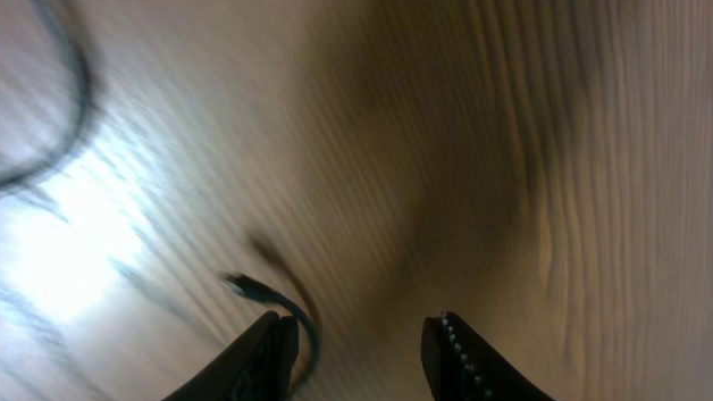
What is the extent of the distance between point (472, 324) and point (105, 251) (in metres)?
0.214

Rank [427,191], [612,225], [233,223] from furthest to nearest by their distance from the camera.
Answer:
1. [612,225]
2. [427,191]
3. [233,223]

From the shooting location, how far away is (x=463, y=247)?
21.7cm

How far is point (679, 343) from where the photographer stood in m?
0.333

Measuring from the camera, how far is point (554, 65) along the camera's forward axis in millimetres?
188

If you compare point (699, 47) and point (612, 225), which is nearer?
point (699, 47)

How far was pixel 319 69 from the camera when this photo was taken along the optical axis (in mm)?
157

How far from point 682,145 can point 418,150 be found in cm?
19.0

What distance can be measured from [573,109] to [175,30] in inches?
7.84

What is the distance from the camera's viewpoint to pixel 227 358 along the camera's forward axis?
6.9 cm

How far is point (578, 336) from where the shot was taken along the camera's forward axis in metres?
0.284

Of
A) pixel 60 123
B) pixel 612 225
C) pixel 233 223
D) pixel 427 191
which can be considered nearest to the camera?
pixel 60 123

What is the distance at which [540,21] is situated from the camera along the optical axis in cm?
17.6

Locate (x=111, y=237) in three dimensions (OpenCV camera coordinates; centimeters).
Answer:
(-10.6, 1.6, 16.1)

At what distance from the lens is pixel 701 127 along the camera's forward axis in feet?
0.770

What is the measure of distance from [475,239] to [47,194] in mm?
207

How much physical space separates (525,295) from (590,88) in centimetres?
13.7

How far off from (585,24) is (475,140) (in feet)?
0.261

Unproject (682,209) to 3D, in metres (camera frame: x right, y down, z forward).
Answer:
(0.237, 0.007, 0.261)

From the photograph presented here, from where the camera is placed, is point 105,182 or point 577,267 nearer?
point 105,182

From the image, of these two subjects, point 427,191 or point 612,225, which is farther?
point 612,225

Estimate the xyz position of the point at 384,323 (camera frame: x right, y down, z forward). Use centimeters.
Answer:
(1.7, 7.4, 22.3)

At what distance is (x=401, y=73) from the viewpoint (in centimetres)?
16.8
